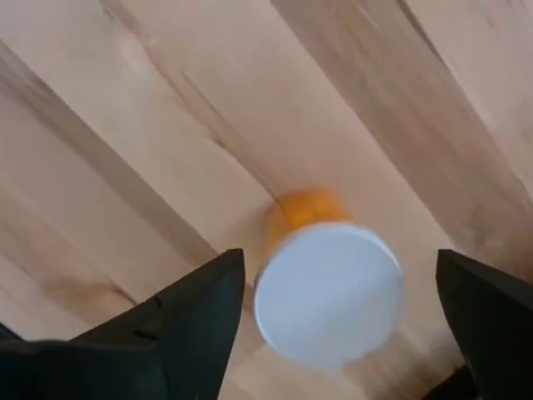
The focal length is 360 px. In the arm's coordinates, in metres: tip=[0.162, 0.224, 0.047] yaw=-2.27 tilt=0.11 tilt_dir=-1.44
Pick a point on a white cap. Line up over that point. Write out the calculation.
White cap: at (329, 300)
Where the gripper would land: (346, 262)
Error right in the image ≈ -0.006 m
Error up in the image ≈ -0.009 m
Image right, in the arm's axes = (cos(yaw), sin(yaw)) = (cos(-2.27), sin(-2.27)) = (-0.644, -0.765)
Image up, in the arm's axes = (-sin(yaw), cos(yaw)) = (0.765, -0.644)
Move = error right × image right + error up × image up = -0.006 × (-0.644, -0.765) + (-0.009) × (0.765, -0.644) = (-0.003, 0.010) m
New position = tip + move = (0.162, 0.224) + (-0.003, 0.010) = (0.159, 0.234) m
Distance to move = √((-0.003)² + 0.010²) = 0.010 m
Lined up already (within 0.02 m)? 0.010 < 0.02, so yes
